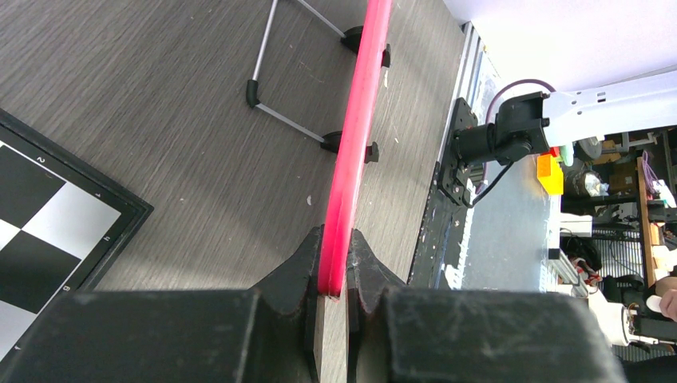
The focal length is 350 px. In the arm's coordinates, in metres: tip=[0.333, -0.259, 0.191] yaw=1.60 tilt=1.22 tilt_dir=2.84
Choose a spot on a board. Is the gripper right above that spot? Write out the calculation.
Board: pixel (73, 217)
Where the gripper would land: (192, 252)
Offset right in the image ≈ -0.083 m
Offset up in the image ≈ 0.017 m
Image right, in the arm's axes = (cos(yaw), sin(yaw)) = (cos(1.60), sin(1.60)) = (-0.029, 1.000)
Image up, in the arm's axes = (-sin(yaw), cos(yaw)) = (-1.000, -0.029)
Move = offset right × image right + offset up × image up = -0.083 × (-0.029, 1.000) + 0.017 × (-1.000, -0.029) = (-0.015, -0.083) m
New position = tip + move = (0.333, -0.259) + (-0.015, -0.083) = (0.318, -0.342) m
Distance to move = √((-0.015)² + (-0.083)²) = 0.084 m
Lined up (within 0.02 m)? 0.084 ≥ 0.02, so no
